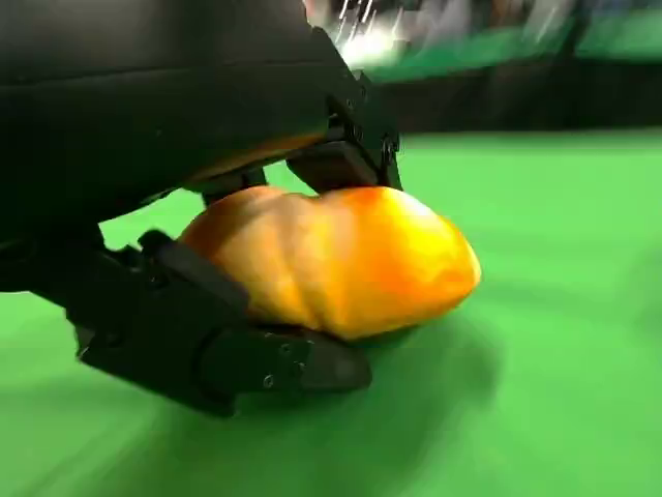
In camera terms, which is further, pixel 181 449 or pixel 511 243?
pixel 511 243

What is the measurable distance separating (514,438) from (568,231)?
154mm

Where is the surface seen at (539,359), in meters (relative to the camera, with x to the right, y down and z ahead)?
(0.066, 0.036, 0.131)

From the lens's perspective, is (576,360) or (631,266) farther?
(631,266)

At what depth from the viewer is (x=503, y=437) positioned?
0.106 m

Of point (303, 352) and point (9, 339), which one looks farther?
point (9, 339)

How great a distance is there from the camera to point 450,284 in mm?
118

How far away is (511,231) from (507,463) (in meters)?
0.160

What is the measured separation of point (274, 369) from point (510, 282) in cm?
12.7

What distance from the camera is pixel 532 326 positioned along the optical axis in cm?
14.8

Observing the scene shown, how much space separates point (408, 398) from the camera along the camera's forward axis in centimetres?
12.4

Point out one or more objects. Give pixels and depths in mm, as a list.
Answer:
- bread (341,260): 107 mm

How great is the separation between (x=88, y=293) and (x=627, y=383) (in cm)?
13.9

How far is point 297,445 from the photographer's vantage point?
0.372 feet

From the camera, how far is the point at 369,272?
0.355 ft

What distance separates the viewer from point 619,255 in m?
0.189

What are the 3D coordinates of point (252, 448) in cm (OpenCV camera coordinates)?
(-2.4, 5.6, 11.5)

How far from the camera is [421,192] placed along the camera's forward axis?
1.108 ft
